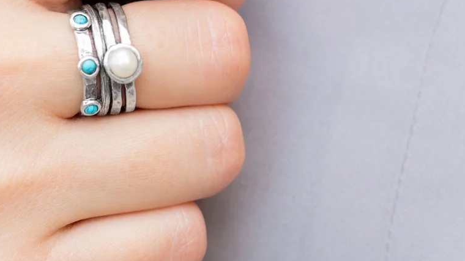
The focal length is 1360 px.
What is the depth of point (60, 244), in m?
0.207
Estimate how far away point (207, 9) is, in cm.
20.8
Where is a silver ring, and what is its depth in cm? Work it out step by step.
Location: (100, 54)
Opposite edges: (90, 5), (107, 115)
Size in the image = √((107 − 90)² + (115 − 5)²) = 111 px
Actual size ≈ 1.7 cm
Distance = focal length × actual size / size in the image = 1360 × 1.7 / 111 = 20.8 cm
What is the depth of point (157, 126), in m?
0.206
